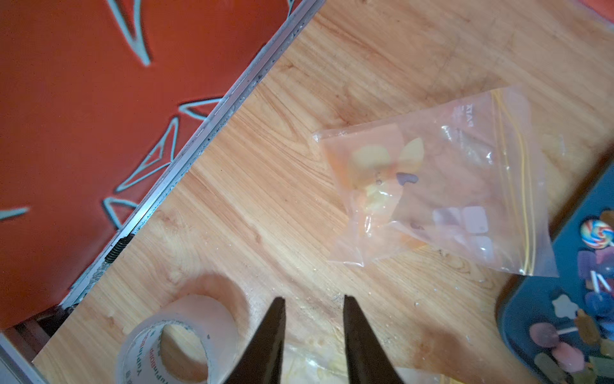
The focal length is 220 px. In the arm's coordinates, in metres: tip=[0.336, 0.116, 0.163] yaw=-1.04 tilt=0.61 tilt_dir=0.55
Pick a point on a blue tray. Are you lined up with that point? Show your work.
Blue tray: pixel (525, 308)
Where the gripper would land if lowered straight down: (312, 254)
Offset right in the picture ≈ 0.223 m
Offset up in the picture ≈ -0.051 m
Picture right, in the arm's axes = (cos(yaw), sin(yaw)) = (cos(-1.04), sin(-1.04)) = (0.506, -0.862)
Picture up, in the arm's axes = (-sin(yaw), cos(yaw)) = (0.862, 0.506)
Move = offset right × picture right + offset up × picture up = 0.223 × (0.506, -0.862) + (-0.051) × (0.862, 0.506) = (0.069, -0.218) m
Goal = tip + move = (0.336, 0.116) + (0.069, -0.218) = (0.405, -0.102) m
Distance to move = √(0.069² + (-0.218)²) = 0.229 m
Lined up (within 0.02 m)? 0.229 ≥ 0.02, so no
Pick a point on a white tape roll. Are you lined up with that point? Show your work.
White tape roll: pixel (195, 312)
Where the gripper would land if lowered straight down: (312, 254)
Offset right in the picture ≈ -0.112 m
Offset up in the picture ≈ -0.047 m
Picture right, in the arm's axes = (cos(yaw), sin(yaw)) = (cos(-1.04), sin(-1.04)) = (0.506, -0.862)
Picture up, in the arm's axes = (-sin(yaw), cos(yaw)) = (0.862, 0.506)
Move = offset right × picture right + offset up × picture up = -0.112 × (0.506, -0.862) + (-0.047) × (0.862, 0.506) = (-0.097, 0.073) m
Goal = tip + move = (0.336, 0.116) + (-0.097, 0.073) = (0.239, 0.189) m
Distance to move = √((-0.097)² + 0.073²) = 0.121 m
Lined up (within 0.02 m)? 0.121 ≥ 0.02, so no
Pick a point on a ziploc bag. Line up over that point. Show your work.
Ziploc bag: pixel (438, 173)
Where the gripper would land if lowered straight down: (312, 254)
Offset right in the picture ≈ 0.143 m
Offset up in the picture ≈ 0.083 m
Picture right, in the arm's axes = (cos(yaw), sin(yaw)) = (cos(-1.04), sin(-1.04)) = (0.506, -0.862)
Picture up, in the arm's axes = (-sin(yaw), cos(yaw)) = (0.862, 0.506)
Move = offset right × picture right + offset up × picture up = 0.143 × (0.506, -0.862) + 0.083 × (0.862, 0.506) = (0.144, -0.081) m
Goal = tip + move = (0.336, 0.116) + (0.144, -0.081) = (0.480, 0.035) m
Distance to move = √(0.144² + (-0.081)²) = 0.165 m
Lined up before the move (within 0.02 m)? 0.165 ≥ 0.02, so no
